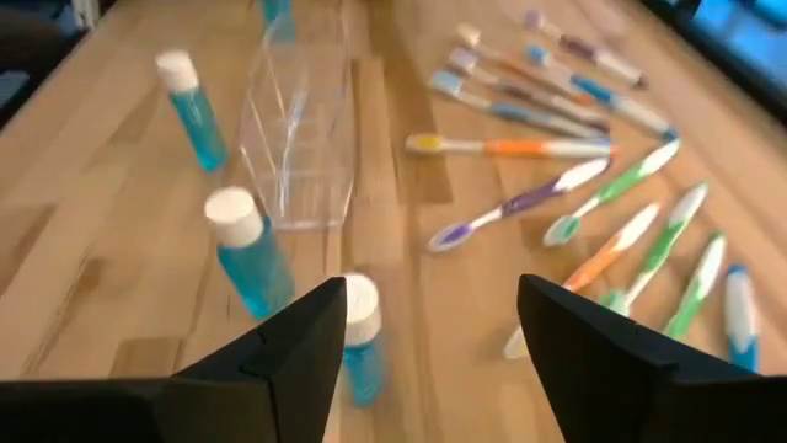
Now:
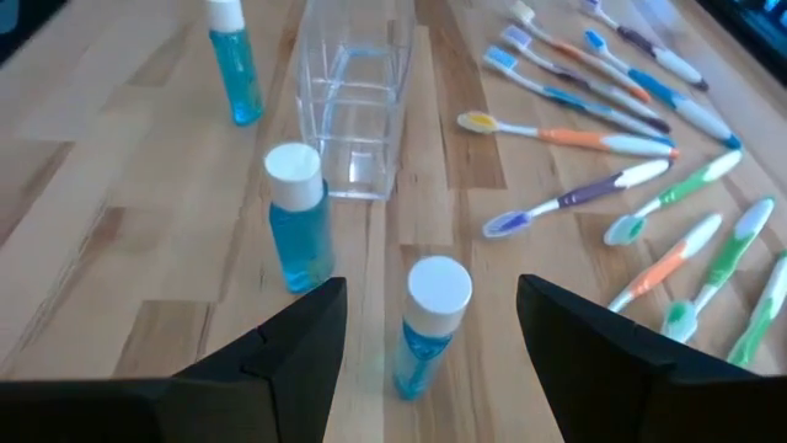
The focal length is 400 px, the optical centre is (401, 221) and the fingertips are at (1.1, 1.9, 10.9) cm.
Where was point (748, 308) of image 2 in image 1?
[681, 290]
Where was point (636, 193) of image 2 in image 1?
[577, 193]
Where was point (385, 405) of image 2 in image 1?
[341, 413]
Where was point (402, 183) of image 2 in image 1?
[356, 208]
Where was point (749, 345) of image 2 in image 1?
[680, 323]
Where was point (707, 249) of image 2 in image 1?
[644, 238]
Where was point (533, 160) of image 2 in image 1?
[479, 172]
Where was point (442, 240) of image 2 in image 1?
[393, 257]
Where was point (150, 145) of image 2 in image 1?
[127, 198]
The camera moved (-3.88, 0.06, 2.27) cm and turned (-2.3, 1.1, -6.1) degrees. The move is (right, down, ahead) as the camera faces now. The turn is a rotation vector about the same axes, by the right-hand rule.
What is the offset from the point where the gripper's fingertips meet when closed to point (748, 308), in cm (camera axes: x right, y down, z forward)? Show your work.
Match in image 1: (681, 290)
Lens distortion: small
Without the rotation = (681, 290) rotated by (2.3, -1.1, 6.1) degrees = (660, 301)
Shift in x = 660 − 748 = -88 px
Pixels from centre = 660 − 401 = 259 px
Depth = (focal length × move right − pixels from centre × move ahead) / shift = (400 × (-3.88) − 259 × 2.27) / (-88) = (-1552 − 587.93) / (-88) = -2139.93 / (-88) = 24.3 cm
Right of the camera ≈ 21.4 cm
Down from the camera ≈ 5.3 cm
Offset = (right, down, depth) − fingertips = (21.4, 5.3, 24.3) − (1.1, 1.9, 10.9) = (20.3, 3.4, 13.4) cm
Would closing now pinch that exact spot? no
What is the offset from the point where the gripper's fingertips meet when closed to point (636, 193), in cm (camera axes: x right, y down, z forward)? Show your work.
Match in image 1: (577, 193)
Lens distortion: small
Without the rotation = (577, 193) rotated by (2.3, -1.1, 6.1) degrees = (571, 196)
Shift in x = 571 − 636 = -65 px
Pixels from centre = 571 − 401 = 170 px
Depth = (focal length × move right − pixels from centre × move ahead) / shift = (400 × (-3.88) − 170 × 2.27) / (-65) = (-1552 − 385.9) / (-65) = -1937.9 / (-65) = 29.8 cm
Right of the camera ≈ 17.7 cm
Down from the camera ≈ -2.1 cm
Offset = (right, down, depth) − fingertips = (17.7, -2.1, 29.8) − (1.1, 1.9, 10.9) = (16.6, -4.0, 18.9) cm
Would closing now pinch that exact spot? no
